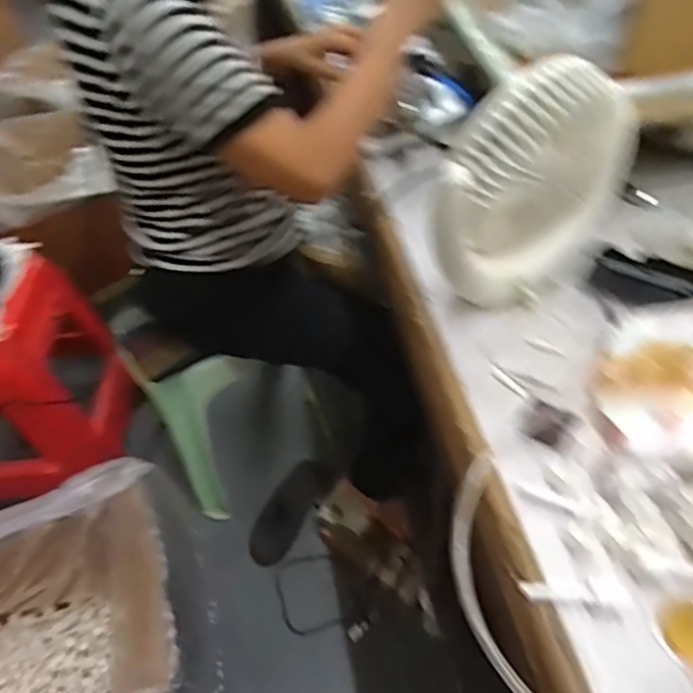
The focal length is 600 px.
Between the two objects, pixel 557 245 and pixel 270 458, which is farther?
pixel 270 458

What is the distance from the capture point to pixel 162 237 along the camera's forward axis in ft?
2.661

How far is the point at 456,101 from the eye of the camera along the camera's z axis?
2.661 feet

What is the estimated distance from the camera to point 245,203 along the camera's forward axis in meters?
0.818

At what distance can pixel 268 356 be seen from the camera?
3.148 feet

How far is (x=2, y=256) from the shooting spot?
1121 mm

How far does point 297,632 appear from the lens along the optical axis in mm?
1116

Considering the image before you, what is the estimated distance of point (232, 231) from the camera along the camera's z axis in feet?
2.697

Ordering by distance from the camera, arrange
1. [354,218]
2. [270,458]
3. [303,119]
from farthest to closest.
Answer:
1. [270,458]
2. [354,218]
3. [303,119]

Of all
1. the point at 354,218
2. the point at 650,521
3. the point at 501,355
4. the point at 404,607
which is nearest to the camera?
the point at 650,521

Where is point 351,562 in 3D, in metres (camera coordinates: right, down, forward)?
(0.009, 0.405, 1.120)

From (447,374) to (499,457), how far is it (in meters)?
0.087

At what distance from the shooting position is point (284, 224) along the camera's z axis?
0.880m

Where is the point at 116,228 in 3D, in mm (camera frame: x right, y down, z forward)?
(-483, -248, 1255)

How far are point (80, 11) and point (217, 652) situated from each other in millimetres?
857

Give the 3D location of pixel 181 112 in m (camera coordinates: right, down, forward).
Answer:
(-0.170, -0.242, 0.618)

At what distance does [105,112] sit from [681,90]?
60.4cm

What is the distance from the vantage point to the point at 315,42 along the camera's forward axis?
2.632 feet

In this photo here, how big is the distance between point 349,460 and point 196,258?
526 mm

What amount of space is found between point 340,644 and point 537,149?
0.946m

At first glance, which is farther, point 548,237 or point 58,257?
point 58,257

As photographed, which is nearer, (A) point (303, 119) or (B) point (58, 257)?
(A) point (303, 119)

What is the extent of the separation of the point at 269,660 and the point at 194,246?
783 millimetres
